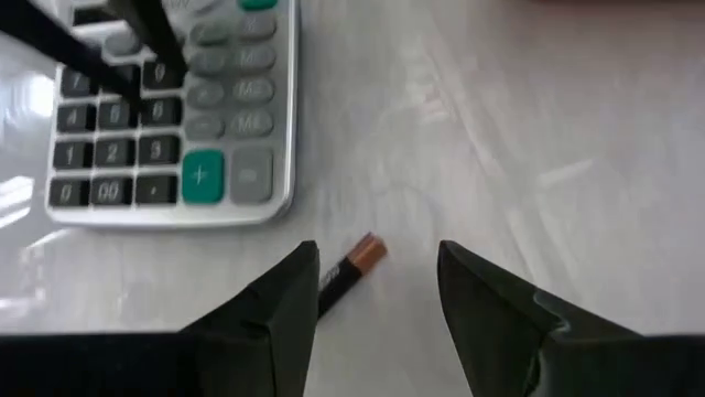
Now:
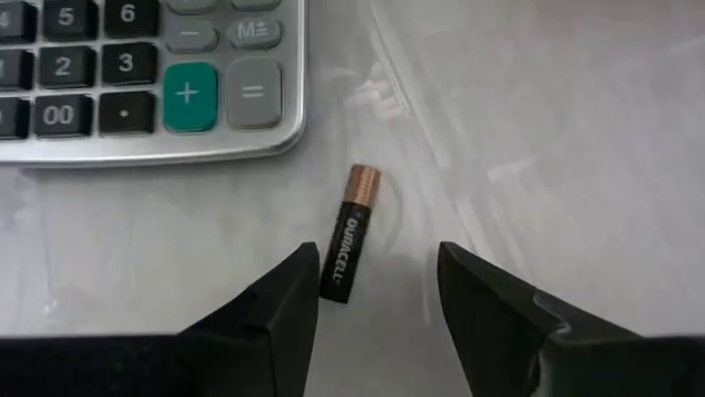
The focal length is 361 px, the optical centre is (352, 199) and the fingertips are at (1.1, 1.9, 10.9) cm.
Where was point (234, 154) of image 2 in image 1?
[235, 222]
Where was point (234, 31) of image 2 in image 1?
[236, 123]
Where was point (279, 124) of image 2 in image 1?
[271, 198]
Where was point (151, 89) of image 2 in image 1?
[174, 169]
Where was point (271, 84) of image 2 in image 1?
[263, 167]
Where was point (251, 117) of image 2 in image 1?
[248, 194]
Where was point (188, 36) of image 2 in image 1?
[202, 127]
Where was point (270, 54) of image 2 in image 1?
[264, 140]
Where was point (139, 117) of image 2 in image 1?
[164, 193]
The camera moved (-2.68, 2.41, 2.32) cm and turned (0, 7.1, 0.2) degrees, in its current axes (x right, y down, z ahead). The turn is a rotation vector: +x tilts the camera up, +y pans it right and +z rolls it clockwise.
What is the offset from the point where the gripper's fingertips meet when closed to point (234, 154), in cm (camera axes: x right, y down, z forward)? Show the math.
Match in image 1: (235, 222)
Lens distortion: small
Without the rotation = (235, 222) rotated by (0, -7.1, -0.2) degrees = (183, 224)
Disparity in y = 224 - 154 = 70 px
Pixels from centre = 224 - 199 = 25 px
Depth = (focal length · move down - pixels from centre · move ahead) / disparity = (361 · 2.41 - 25 · 2.32) / 70 = (870.01 - 58) / 70 = 812.01 / 70 = 11.6 cm
Right of the camera = (x - centre x) · depth / focal length = (234 - 352) · 11.6 / 361 = -3.8 cm
Down from the camera = (y - centre y) · depth / focal length = (154 - 199) · 11.6 / 361 = -1.4 cm
Offset = (right, down, depth) - fingertips = (-3.8, -1.4, 11.6) - (1.1, 1.9, 10.9) = (-4.9, -3.3, 0.7) cm
Between the fingers? no
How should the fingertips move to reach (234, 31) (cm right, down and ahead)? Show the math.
Match in image 1: (236, 123)
Lens distortion: small
Without the rotation = (236, 123) rotated by (0, -7.1, -0.2) degrees = (184, 120)
Disparity in y = 120 - 31 = 89 px
Pixels from centre = 120 - 199 = -79 px
Depth = (focal length · move down - pixels from centre · move ahead) / disparity = (361 · 2.41 - (-79) · 2.32) / 89 = (870.01 - (-183.28)) / 89 = 1053.29 / 89 = 11.8 cm
Right of the camera = (x - centre x) · depth / focal length = (234 - 352) · 11.8 / 361 = -3.9 cm
Down from the camera = (y - centre y) · depth / focal length = (31 - 199) · 11.8 / 361 = -5.5 cm
Offset = (right, down, depth) - fingertips = (-3.9, -5.5, 11.8) - (1.1, 1.9, 10.9) = (-5.0, -7.4, 0.9) cm
Between the fingers? no
